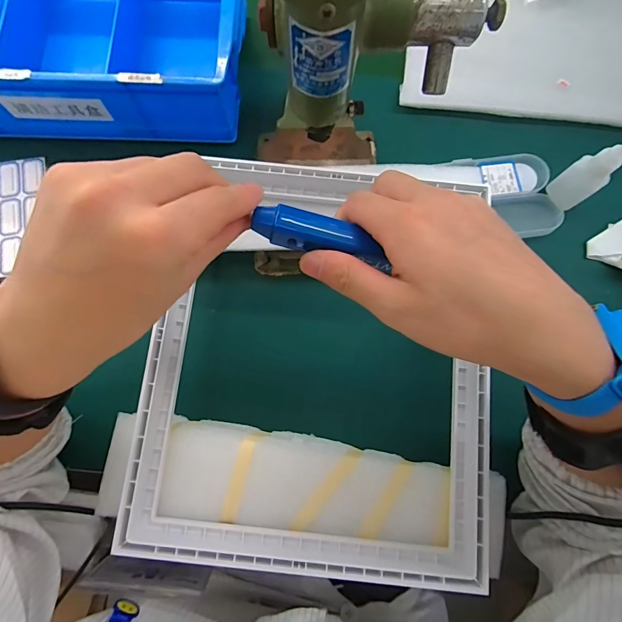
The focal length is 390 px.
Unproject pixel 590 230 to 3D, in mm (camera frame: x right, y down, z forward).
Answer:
(288, -83, 399)

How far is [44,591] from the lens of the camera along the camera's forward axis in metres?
0.279

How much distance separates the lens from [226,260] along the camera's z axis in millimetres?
390

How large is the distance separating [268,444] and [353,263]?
194mm

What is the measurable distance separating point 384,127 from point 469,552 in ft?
1.329

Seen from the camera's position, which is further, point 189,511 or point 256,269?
point 256,269

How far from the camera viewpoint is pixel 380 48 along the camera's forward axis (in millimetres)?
224

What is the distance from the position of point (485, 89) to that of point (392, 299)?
36.3 cm

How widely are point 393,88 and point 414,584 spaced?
1.519 feet

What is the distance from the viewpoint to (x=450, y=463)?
1.040 ft

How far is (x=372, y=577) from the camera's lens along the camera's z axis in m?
0.280

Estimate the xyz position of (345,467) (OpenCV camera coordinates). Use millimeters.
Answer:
(29, 130, 322)

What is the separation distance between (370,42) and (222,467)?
12.50 inches

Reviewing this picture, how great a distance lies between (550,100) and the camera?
415mm

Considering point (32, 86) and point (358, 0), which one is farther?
point (32, 86)

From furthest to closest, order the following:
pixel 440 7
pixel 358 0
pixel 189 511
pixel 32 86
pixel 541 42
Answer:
1. pixel 541 42
2. pixel 32 86
3. pixel 189 511
4. pixel 440 7
5. pixel 358 0

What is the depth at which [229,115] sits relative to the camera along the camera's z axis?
0.382 metres

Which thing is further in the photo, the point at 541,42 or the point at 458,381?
the point at 541,42

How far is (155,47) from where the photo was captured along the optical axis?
44.6 centimetres

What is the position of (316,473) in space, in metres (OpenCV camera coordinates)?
(0.005, 0.135, 0.320)

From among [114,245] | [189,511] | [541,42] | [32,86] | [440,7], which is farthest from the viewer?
[541,42]

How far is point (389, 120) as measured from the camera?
425 mm

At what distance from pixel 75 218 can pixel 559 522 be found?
1.175ft
